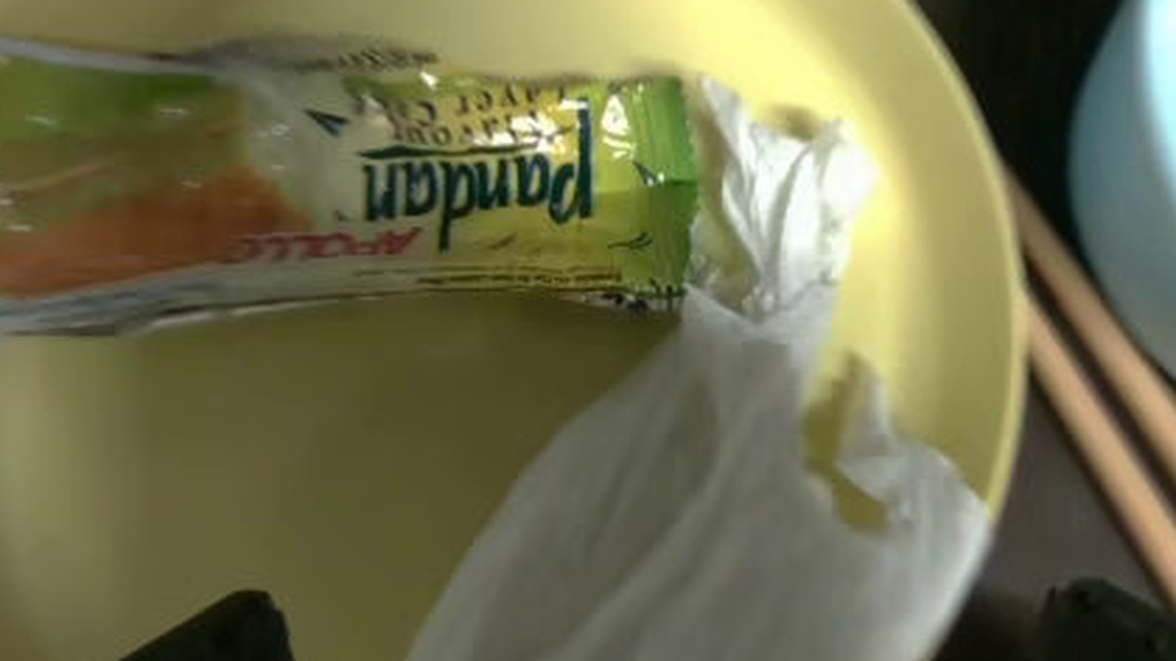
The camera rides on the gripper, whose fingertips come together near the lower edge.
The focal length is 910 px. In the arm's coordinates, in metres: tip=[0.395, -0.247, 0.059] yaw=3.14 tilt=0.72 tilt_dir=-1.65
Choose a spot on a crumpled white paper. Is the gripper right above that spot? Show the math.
Crumpled white paper: pixel (709, 511)
Where the gripper would land: (636, 618)
Offset right in the image ≈ 0.010 m
Offset up in the image ≈ 0.014 m
Image right, in the arm's axes = (cos(yaw), sin(yaw)) = (cos(3.14), sin(3.14)) = (-1.000, 0.002)
Image up, in the arm's axes = (-sin(yaw), cos(yaw)) = (-0.002, -1.000)
Move = offset right × image right + offset up × image up = 0.010 × (-1.000, 0.002) + 0.014 × (-0.002, -1.000) = (-0.010, -0.014) m
Goal = tip + move = (0.395, -0.247) + (-0.010, -0.014) = (0.385, -0.261) m
Distance to move = √((-0.010)² + (-0.014)²) = 0.017 m
Lined up (within 0.02 m)? 0.017 < 0.02, so yes
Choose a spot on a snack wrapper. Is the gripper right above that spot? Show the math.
Snack wrapper: pixel (264, 214)
Where the gripper would land: (636, 618)
Offset right in the image ≈ -0.063 m
Offset up in the image ≈ 0.063 m
Image right, in the arm's axes = (cos(yaw), sin(yaw)) = (cos(3.14), sin(3.14)) = (-1.000, 0.002)
Image up, in the arm's axes = (-sin(yaw), cos(yaw)) = (-0.002, -1.000)
Move = offset right × image right + offset up × image up = -0.063 × (-1.000, 0.002) + 0.063 × (-0.002, -1.000) = (0.063, -0.063) m
Goal = tip + move = (0.395, -0.247) + (0.063, -0.063) = (0.458, -0.310) m
Distance to move = √(0.063² + (-0.063)²) = 0.089 m
Lined up (within 0.02 m)? 0.089 ≥ 0.02, so no
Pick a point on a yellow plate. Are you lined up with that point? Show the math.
Yellow plate: pixel (404, 424)
Where the gripper would land: (636, 618)
Offset right in the image ≈ -0.039 m
Offset up in the image ≈ 0.030 m
Image right, in the arm's axes = (cos(yaw), sin(yaw)) = (cos(3.14), sin(3.14)) = (-1.000, 0.002)
Image up, in the arm's axes = (-sin(yaw), cos(yaw)) = (-0.002, -1.000)
Move = offset right × image right + offset up × image up = -0.039 × (-1.000, 0.002) + 0.030 × (-0.002, -1.000) = (0.039, -0.030) m
Goal = tip + move = (0.395, -0.247) + (0.039, -0.030) = (0.434, -0.277) m
Distance to move = √(0.039² + (-0.030)²) = 0.049 m
Lined up (within 0.02 m)? 0.049 ≥ 0.02, so no
